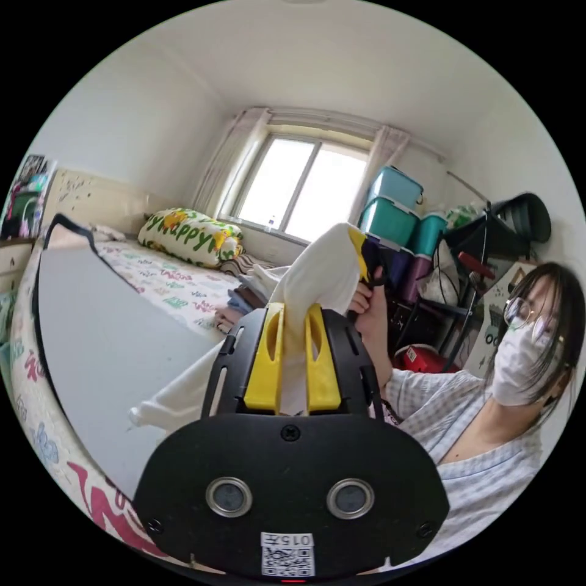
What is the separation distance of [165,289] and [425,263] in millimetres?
1713

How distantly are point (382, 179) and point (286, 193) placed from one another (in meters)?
1.38

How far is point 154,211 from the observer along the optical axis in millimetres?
1704

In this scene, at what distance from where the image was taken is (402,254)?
3.770 ft

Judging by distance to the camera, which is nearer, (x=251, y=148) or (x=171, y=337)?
(x=171, y=337)

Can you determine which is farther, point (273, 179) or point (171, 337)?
point (273, 179)

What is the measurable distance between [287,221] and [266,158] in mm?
1184

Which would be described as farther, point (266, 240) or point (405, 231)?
point (266, 240)

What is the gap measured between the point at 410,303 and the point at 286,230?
5.614 ft

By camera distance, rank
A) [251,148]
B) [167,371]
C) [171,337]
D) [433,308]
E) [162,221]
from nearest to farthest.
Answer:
[167,371] < [171,337] < [433,308] < [162,221] < [251,148]

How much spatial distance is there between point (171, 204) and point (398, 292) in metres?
3.10

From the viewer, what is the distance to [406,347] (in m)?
1.01

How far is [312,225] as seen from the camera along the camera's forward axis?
6.883 ft

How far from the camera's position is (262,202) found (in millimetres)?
2196

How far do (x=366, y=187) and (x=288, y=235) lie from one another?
1.07 m

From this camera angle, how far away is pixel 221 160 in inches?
72.94

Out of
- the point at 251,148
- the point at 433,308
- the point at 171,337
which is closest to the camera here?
the point at 171,337

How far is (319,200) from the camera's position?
204.0 centimetres

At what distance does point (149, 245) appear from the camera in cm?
140.6

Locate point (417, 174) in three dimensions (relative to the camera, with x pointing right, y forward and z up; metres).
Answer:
(1.476, 1.408, 1.495)

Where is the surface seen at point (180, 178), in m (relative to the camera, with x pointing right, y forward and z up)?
(-1.732, 1.881, 1.831)

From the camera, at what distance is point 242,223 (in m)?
2.05

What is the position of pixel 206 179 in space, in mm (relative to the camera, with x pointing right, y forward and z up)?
(-1281, 1933, 1720)
